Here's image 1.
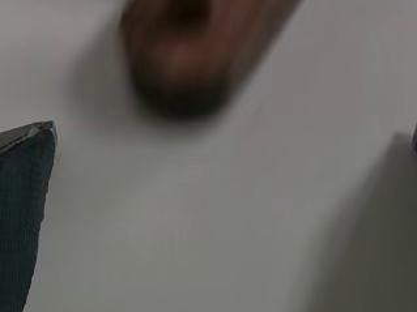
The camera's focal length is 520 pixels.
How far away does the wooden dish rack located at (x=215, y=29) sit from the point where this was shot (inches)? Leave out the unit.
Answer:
4.0
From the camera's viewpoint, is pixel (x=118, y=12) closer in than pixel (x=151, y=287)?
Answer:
No.
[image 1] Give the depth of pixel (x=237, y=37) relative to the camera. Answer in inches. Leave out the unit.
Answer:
4.0
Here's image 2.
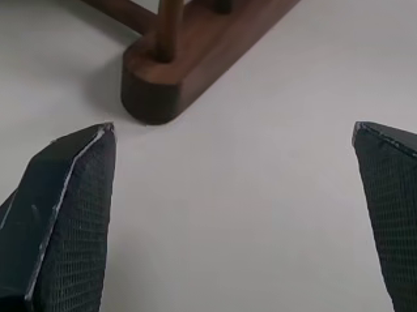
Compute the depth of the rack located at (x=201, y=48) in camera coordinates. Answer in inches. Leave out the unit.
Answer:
7.1
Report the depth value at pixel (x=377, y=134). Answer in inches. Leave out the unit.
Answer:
3.7
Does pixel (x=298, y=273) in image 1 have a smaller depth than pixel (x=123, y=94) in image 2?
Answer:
Yes.
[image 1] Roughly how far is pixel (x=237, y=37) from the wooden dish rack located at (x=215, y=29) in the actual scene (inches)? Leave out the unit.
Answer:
0.2
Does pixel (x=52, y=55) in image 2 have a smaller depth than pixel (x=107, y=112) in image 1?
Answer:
No.
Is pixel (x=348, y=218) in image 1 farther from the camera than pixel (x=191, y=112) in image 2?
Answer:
No.
